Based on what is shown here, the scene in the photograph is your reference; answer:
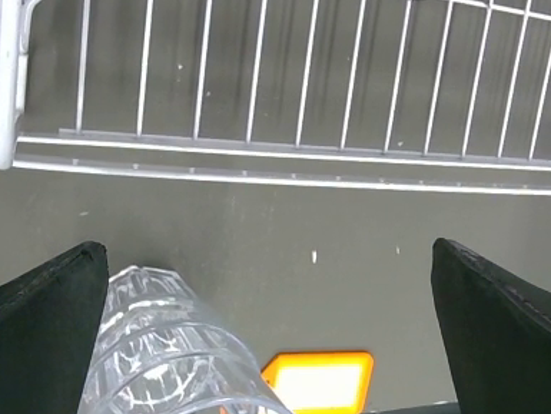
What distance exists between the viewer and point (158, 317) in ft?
0.812

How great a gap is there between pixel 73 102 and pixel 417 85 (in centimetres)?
20.5

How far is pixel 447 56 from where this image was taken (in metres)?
0.351

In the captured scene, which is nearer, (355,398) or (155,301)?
(155,301)

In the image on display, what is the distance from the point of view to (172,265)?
322 mm

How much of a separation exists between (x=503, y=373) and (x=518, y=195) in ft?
1.085

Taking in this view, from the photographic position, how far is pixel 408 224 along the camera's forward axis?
0.376m

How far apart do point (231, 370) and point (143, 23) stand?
17.6 centimetres

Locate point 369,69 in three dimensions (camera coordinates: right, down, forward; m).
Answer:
(0.057, -0.083, 0.334)

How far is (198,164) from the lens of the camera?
1.022ft

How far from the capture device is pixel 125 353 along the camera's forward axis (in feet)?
0.753

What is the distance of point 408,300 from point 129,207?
20.4cm

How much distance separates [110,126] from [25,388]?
8.09 inches

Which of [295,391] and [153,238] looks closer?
[153,238]

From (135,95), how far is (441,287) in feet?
0.663

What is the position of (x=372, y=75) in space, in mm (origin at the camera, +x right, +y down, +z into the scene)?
(59, -80, 336)

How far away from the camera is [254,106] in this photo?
0.313 metres

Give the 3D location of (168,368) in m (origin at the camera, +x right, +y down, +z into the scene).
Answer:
(-0.042, 0.062, 0.217)

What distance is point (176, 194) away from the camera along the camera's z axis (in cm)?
31.1

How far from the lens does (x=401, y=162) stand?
33.8 cm

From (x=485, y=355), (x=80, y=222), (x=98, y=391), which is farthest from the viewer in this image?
(x=80, y=222)

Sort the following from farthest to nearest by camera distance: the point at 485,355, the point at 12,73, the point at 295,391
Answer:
the point at 295,391 → the point at 12,73 → the point at 485,355

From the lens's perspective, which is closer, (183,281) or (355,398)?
(183,281)
